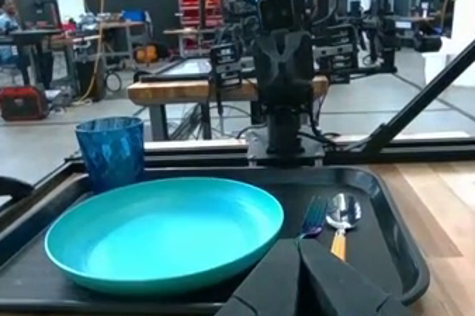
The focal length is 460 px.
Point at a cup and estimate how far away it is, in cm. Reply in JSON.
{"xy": [111, 155], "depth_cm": 58.4}
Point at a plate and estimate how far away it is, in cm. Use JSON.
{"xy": [166, 231], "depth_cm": 55.0}
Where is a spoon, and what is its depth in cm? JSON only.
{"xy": [340, 218], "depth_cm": 56.7}
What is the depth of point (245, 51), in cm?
184.8
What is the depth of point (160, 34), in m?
5.291
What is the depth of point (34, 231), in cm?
55.7
